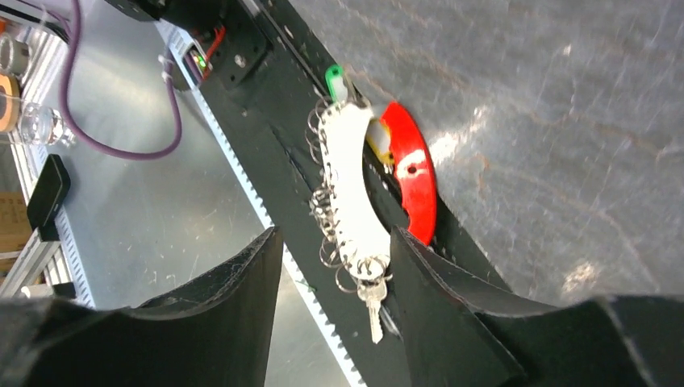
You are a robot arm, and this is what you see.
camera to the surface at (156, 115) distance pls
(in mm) In this image, the depth of the surface at (156, 115) is roughly 451 mm.
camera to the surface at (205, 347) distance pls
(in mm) In this image, the depth of the surface at (205, 347) is roughly 65 mm.
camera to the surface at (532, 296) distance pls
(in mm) In this image, the depth of the surface at (532, 296) is roughly 231 mm.
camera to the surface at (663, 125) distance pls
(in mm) In this image, the depth of the surface at (663, 125) is roughly 200 mm.
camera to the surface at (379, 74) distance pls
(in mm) In this image, the depth of the surface at (379, 74) is roughly 293 mm.
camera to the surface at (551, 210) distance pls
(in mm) In this image, the depth of the surface at (551, 210) is roughly 227 mm.
